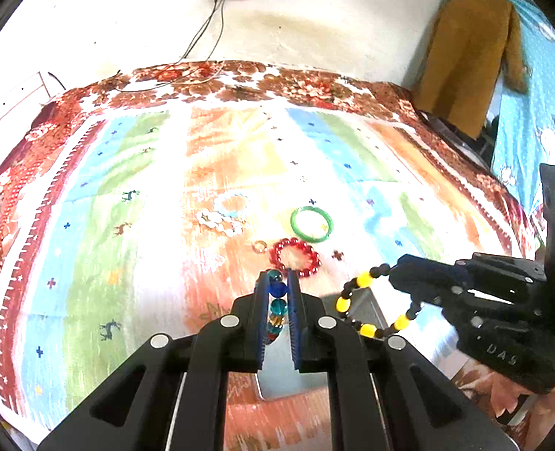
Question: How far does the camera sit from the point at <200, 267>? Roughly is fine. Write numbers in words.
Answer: Twenty-nine centimetres

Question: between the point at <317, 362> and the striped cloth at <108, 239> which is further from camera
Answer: The striped cloth at <108, 239>

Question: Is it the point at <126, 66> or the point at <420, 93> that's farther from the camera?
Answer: The point at <420, 93>

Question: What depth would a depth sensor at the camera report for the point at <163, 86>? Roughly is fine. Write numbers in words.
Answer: Sixty-nine centimetres

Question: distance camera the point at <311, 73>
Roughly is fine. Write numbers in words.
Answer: Ninety-two centimetres

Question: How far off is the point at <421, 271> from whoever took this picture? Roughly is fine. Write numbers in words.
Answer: Twelve centimetres

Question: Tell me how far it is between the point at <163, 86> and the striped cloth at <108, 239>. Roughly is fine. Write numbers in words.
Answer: Seventy-three centimetres

